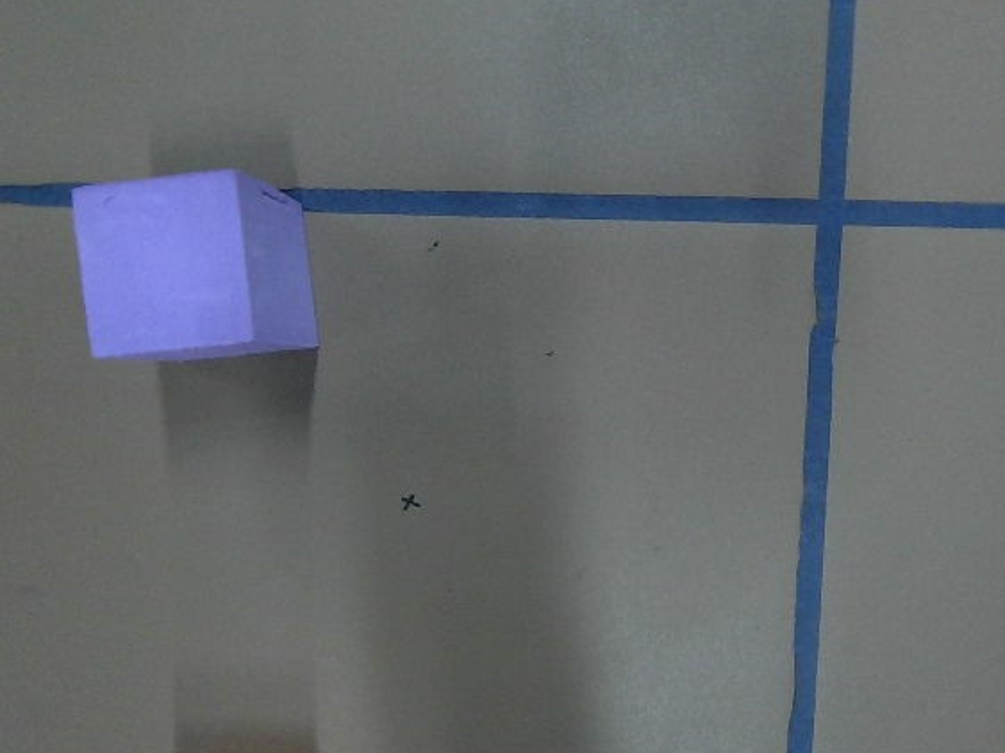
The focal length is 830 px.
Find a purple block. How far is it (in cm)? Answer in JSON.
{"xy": [191, 257], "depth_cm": 28.3}
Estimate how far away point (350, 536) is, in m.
0.347
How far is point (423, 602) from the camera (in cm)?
34.6
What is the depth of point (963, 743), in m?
0.336
